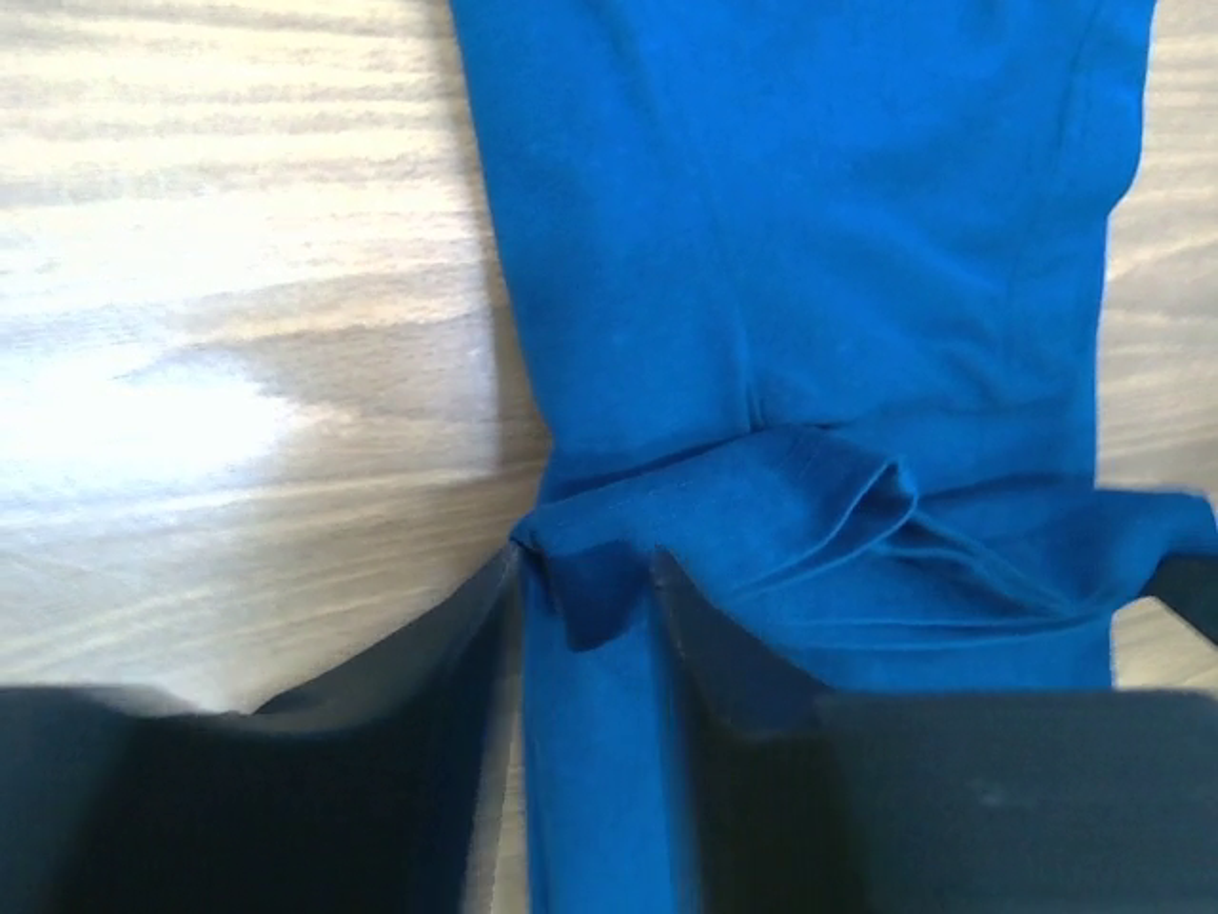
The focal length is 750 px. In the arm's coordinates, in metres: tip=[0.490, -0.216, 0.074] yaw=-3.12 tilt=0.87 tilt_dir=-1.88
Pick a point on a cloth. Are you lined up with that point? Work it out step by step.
Cloth: at (802, 233)
Going straight down, the gripper lands at: (562, 549)
Gap right in the picture: about 0.074 m
Gap up in the picture: about 0.077 m
Picture right, in the arm's axes = (cos(yaw), sin(yaw)) = (cos(-3.12), sin(-3.12)) = (-1.000, -0.022)
Picture up, in the arm's axes = (-sin(yaw), cos(yaw)) = (0.022, -1.000)
Move = gap right * picture right + gap up * picture up = 0.074 * (-1.000, -0.022) + 0.077 * (0.022, -1.000) = (-0.072, -0.079) m
New position = tip + move = (0.490, -0.216) + (-0.072, -0.079) = (0.418, -0.295) m
Distance to move = sqrt((-0.072)^2 + (-0.079)^2) = 0.107 m
Lined up (within 0.02 m)? 0.107 >= 0.02, so no
